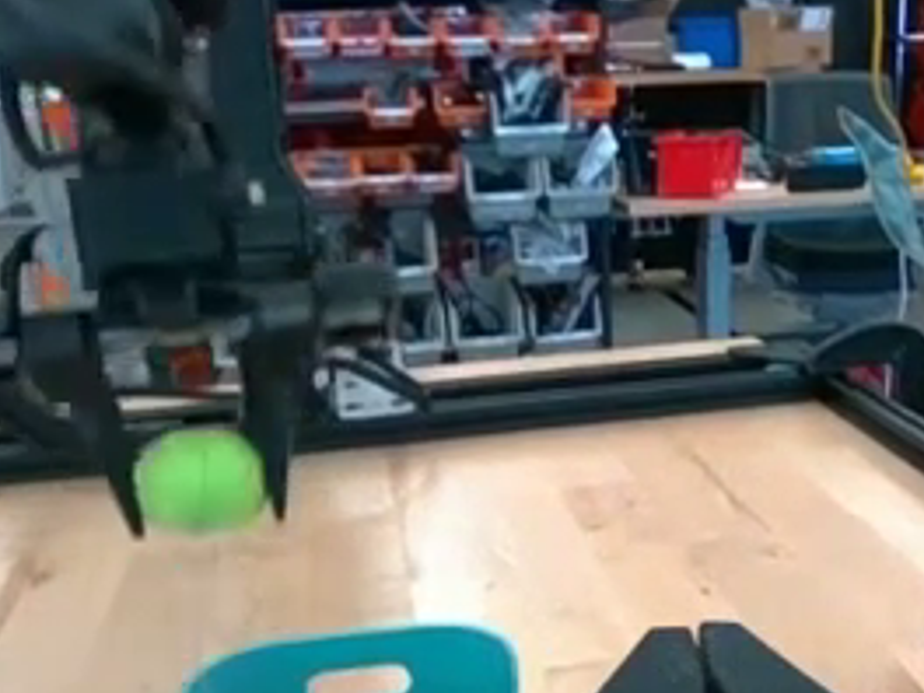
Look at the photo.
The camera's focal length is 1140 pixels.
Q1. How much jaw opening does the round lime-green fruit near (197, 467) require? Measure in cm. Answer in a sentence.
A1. Width-wise, the round lime-green fruit near (197, 467) comes in at 5 cm.

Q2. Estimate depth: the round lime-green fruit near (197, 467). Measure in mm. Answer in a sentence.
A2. Relative to the camera, the round lime-green fruit near (197, 467) sits at a depth of 425 mm.

